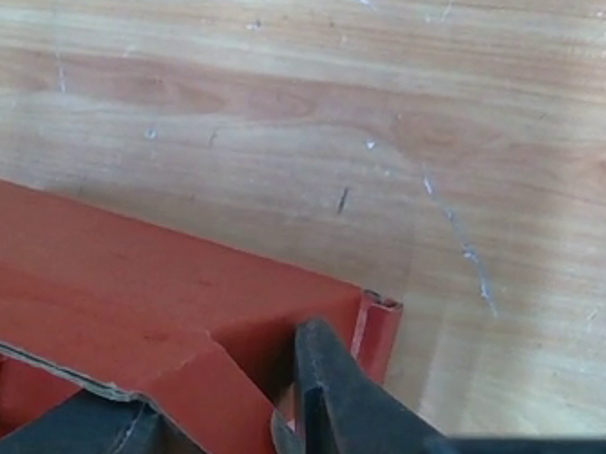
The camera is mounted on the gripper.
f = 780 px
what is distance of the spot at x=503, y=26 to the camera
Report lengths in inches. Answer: Roughly 8 in.
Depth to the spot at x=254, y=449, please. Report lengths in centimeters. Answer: The camera is 12 cm from the spot at x=254, y=449.
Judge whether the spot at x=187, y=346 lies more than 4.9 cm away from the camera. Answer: yes
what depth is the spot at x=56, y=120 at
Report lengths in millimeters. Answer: Estimated at 248 mm.
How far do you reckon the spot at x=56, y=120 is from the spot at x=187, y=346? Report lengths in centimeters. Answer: It comes to 16 cm.
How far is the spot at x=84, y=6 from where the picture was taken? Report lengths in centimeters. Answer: 25 cm.
